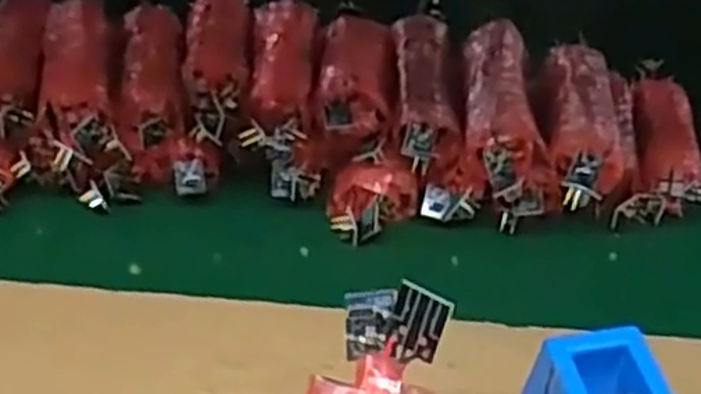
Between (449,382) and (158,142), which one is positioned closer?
(449,382)

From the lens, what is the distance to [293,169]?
0.564 metres

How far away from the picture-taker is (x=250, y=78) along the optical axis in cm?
57.1

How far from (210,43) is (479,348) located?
255 mm

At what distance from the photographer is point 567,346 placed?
40.2 centimetres

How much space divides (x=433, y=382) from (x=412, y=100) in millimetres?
174

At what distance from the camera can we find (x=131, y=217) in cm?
59.0

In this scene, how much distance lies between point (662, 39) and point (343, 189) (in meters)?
0.794

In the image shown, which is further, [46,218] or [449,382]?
[46,218]

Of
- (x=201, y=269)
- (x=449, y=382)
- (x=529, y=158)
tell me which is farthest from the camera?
(x=201, y=269)

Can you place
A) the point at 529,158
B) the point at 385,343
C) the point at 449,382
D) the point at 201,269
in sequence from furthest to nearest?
the point at 201,269 → the point at 529,158 → the point at 449,382 → the point at 385,343

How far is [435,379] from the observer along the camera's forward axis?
475 millimetres

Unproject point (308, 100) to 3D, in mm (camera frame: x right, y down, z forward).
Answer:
(-25, -57, 564)

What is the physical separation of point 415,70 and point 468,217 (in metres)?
0.096

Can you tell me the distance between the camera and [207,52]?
0.585 m

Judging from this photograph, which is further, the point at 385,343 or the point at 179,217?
the point at 179,217

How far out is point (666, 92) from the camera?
625 millimetres

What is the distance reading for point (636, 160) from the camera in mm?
584

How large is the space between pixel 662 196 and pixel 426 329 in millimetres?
353

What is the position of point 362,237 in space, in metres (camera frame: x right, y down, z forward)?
(0.007, 0.024, 0.553)

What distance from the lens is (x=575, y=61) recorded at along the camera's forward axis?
0.589m

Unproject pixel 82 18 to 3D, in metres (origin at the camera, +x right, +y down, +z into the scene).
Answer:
(-0.166, -0.110, 0.591)

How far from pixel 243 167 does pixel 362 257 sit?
0.092 m
